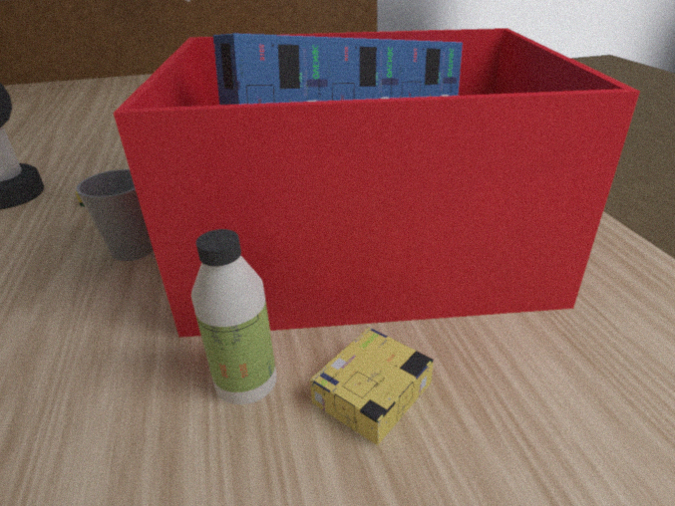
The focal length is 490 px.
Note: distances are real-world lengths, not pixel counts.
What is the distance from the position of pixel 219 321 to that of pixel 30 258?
15.23 inches

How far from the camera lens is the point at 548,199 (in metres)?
0.426

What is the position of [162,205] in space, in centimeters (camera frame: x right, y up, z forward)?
(-14.3, 3.8, 40.8)

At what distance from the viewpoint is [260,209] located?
1.361 ft

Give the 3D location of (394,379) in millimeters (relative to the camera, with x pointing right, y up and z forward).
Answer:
(45, -101, 389)

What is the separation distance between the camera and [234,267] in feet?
1.173

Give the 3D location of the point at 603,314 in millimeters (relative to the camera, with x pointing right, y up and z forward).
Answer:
(271, -63, 489)

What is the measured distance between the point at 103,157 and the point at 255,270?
58.2 centimetres

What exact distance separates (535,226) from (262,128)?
0.836 ft

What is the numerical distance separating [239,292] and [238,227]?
0.269 ft

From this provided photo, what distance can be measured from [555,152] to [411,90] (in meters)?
0.217

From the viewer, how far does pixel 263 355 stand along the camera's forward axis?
398mm

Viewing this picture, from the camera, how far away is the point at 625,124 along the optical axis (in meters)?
0.392

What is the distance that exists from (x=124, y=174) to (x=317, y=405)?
1.262ft

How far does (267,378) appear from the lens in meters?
0.413

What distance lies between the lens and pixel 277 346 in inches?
18.49

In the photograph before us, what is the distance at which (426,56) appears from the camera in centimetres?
56.4

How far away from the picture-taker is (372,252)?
44.5 centimetres
